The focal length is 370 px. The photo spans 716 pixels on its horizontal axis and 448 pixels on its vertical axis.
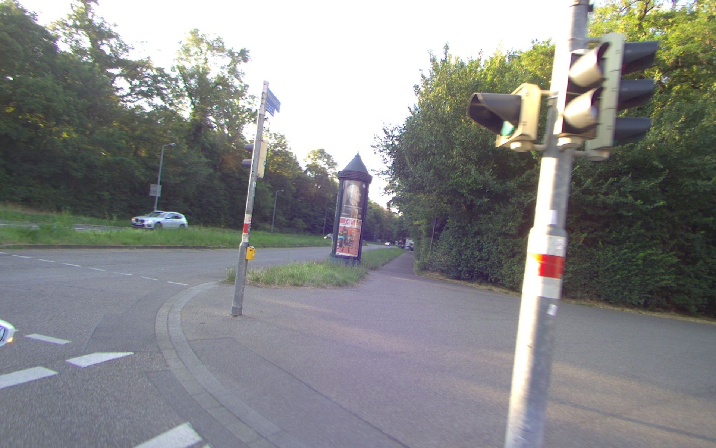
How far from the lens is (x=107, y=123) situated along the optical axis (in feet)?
102

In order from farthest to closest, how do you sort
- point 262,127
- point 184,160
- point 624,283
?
point 184,160, point 624,283, point 262,127

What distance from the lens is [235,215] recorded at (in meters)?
55.1

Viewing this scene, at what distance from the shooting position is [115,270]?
29.3ft

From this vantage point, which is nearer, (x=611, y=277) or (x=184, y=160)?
(x=611, y=277)

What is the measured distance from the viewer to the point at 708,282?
13.2m

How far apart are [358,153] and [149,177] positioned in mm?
26143

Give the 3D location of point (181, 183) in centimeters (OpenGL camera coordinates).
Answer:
(-1908, 521, -3946)

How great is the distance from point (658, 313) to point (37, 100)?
33153mm

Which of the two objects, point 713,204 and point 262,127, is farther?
point 713,204

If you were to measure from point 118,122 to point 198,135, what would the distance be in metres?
9.34

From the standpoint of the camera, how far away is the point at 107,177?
96.7 ft

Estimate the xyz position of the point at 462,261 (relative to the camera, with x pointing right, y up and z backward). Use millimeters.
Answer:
(4533, -1161, -16277)

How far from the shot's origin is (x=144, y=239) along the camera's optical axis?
15.6 m

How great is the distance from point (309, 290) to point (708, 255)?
15858mm

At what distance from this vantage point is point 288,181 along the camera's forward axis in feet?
242

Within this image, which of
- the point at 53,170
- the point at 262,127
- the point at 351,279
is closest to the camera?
the point at 262,127

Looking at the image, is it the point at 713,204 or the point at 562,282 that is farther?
the point at 713,204

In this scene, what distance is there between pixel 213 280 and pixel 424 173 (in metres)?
8.70

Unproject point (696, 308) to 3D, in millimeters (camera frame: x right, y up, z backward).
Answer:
(12193, -2592, -13325)

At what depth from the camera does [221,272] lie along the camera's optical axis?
36.9 feet

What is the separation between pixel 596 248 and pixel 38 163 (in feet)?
119

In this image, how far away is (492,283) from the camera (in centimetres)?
1586
